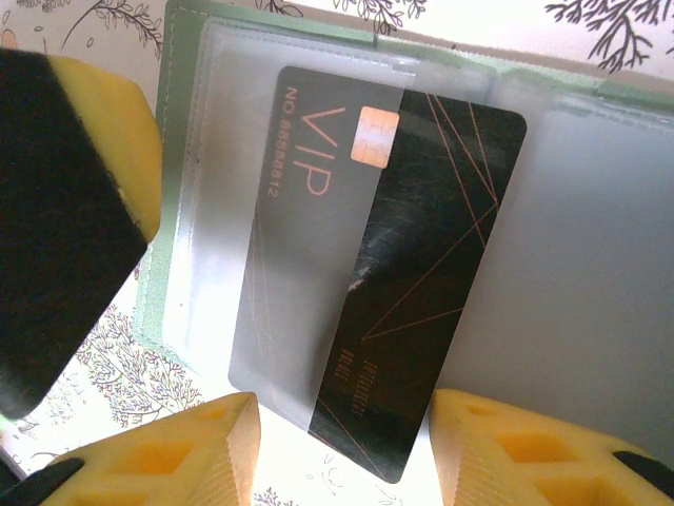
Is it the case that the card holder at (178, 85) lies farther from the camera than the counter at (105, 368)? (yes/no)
No
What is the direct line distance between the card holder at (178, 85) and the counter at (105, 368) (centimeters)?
11.6
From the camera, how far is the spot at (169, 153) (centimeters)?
12.6
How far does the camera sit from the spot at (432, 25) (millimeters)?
84
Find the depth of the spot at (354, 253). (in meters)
0.099
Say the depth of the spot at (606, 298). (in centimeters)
7.6
